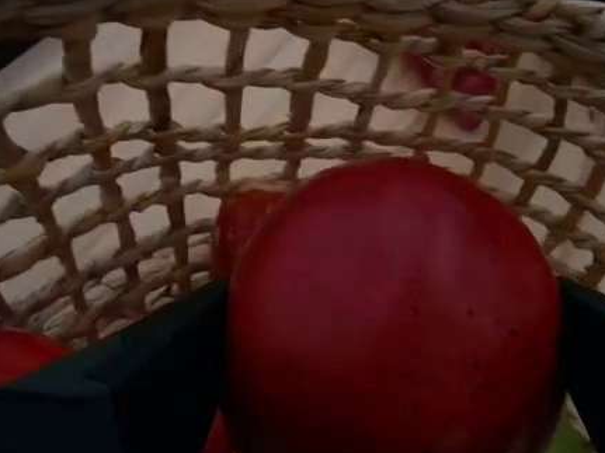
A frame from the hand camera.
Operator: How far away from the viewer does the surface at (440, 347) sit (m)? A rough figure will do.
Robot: 0.07 meters, roughly.
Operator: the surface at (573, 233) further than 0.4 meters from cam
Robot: No
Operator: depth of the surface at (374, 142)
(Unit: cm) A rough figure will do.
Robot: 18 centimeters.
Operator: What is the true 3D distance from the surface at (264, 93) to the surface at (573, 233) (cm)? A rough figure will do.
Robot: I'd say 22 centimeters.
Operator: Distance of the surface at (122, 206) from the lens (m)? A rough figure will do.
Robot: Approximately 0.18 meters.
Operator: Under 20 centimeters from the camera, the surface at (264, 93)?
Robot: No
